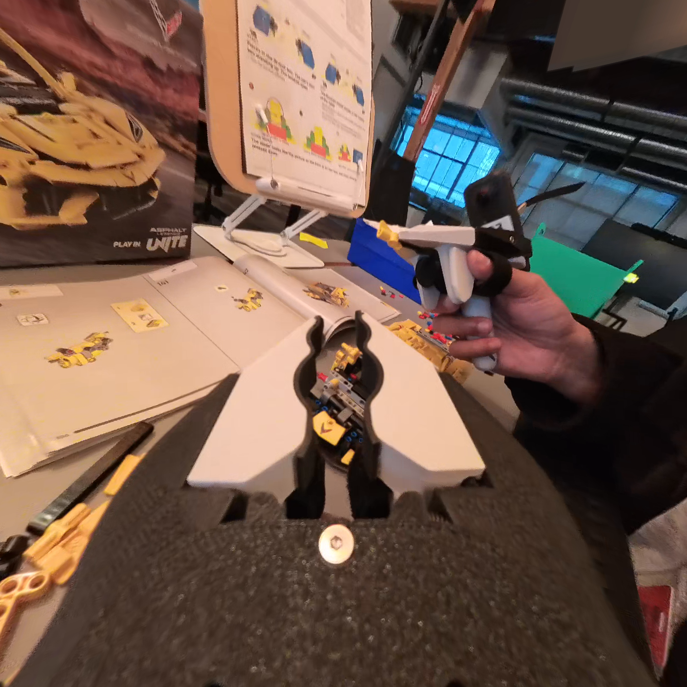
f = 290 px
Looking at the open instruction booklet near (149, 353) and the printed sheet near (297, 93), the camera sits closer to the open instruction booklet.
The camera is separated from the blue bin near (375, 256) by 69.6 cm.
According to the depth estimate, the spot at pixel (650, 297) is 476.4 cm from the camera.
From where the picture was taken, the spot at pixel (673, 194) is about 478.0 cm away.
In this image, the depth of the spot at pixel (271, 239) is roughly 63.0 cm.
